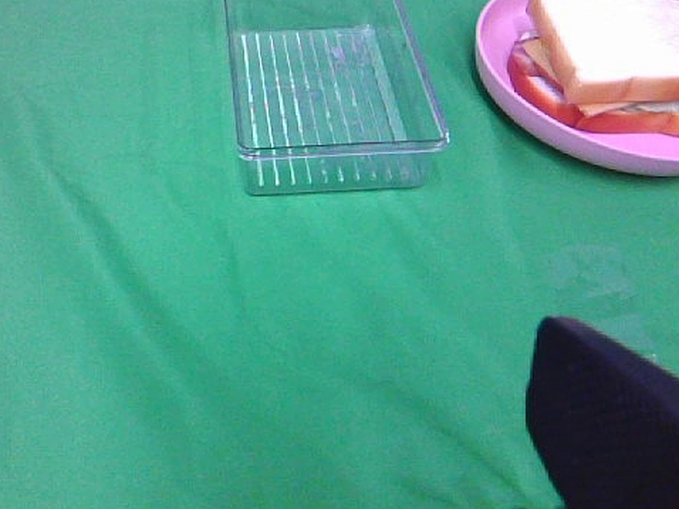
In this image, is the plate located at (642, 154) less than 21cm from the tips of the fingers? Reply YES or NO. NO
